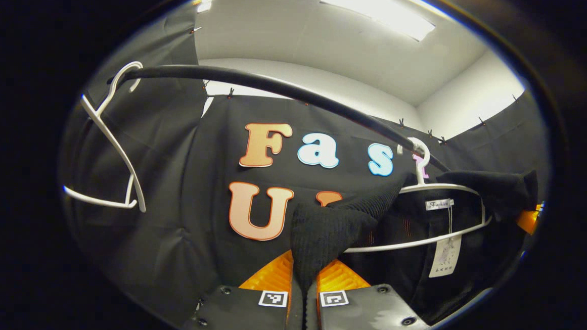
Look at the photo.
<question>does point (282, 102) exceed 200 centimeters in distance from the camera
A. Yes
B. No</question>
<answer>B.</answer>
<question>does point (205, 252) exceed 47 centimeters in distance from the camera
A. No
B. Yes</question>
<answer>B.</answer>
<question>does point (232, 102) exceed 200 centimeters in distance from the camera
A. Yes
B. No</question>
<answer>B.</answer>
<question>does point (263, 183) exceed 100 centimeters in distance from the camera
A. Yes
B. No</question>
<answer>B.</answer>
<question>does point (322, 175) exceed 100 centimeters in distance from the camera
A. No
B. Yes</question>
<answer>A.</answer>
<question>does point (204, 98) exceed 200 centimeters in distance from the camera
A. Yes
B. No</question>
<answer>B.</answer>
